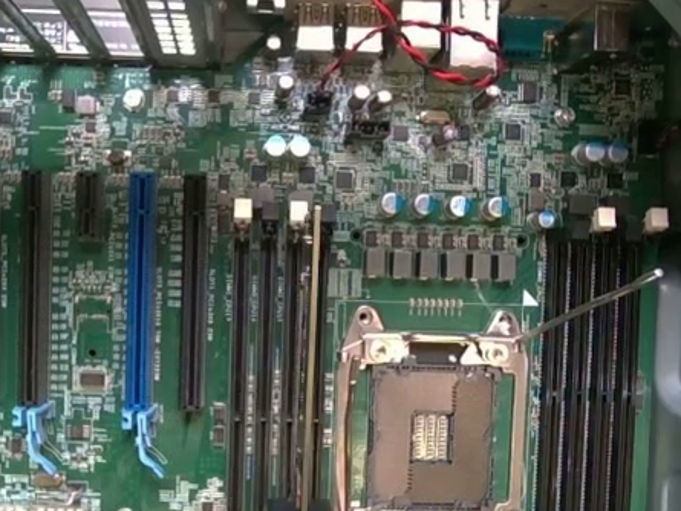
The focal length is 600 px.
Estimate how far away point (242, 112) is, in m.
0.238
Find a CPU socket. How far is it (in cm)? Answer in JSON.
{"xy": [430, 436], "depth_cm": 24.2}
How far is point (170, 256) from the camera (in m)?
0.238
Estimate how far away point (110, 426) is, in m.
0.239
